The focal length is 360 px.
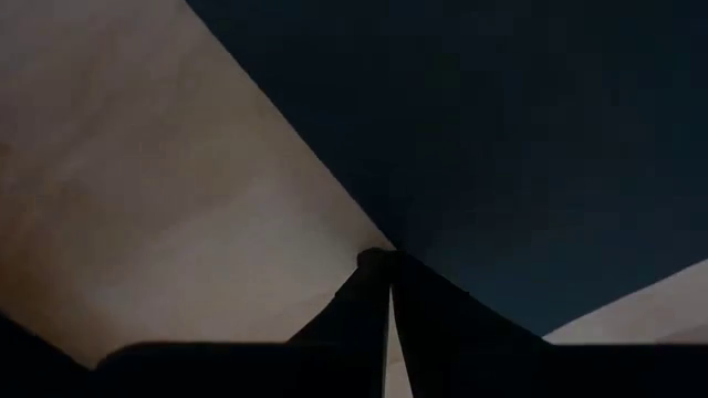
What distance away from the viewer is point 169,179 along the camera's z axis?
0.090m

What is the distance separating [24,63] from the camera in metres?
0.075

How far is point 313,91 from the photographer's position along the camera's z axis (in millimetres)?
91

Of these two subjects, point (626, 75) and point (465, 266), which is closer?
point (626, 75)

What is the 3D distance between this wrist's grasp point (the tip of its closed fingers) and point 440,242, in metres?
0.018

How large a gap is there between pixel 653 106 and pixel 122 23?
13.2 cm

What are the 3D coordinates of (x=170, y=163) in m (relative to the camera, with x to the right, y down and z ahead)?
(-0.046, -0.010, 0.088)

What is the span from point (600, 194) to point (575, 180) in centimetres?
1.0

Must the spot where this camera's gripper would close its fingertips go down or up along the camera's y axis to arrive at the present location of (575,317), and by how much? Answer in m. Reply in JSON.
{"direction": "down", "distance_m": 0.024}

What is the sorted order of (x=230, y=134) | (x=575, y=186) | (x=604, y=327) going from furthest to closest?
(x=604, y=327) > (x=575, y=186) > (x=230, y=134)

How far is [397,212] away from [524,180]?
3.9 centimetres

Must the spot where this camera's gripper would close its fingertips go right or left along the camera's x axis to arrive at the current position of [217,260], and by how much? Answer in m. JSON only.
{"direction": "left", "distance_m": 0.050}

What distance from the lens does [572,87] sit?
3.69 inches

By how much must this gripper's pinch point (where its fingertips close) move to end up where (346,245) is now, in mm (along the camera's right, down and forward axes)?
(-13, -7, -5)

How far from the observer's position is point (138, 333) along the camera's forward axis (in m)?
0.118

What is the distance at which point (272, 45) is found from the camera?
0.084 m

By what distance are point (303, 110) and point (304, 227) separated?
1.24 inches

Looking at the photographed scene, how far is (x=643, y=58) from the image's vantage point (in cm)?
9.1

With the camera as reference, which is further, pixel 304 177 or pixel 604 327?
pixel 604 327

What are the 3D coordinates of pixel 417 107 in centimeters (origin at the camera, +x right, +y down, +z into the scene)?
(1.6, -2.5, 9.5)

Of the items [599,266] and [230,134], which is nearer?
[230,134]

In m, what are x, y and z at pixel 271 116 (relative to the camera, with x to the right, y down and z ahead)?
(-0.020, -0.020, 0.084)

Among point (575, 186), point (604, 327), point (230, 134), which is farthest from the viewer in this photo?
point (604, 327)

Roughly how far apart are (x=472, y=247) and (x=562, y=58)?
0.059 metres

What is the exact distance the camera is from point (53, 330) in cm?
11.5

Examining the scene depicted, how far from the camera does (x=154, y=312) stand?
11.2 cm
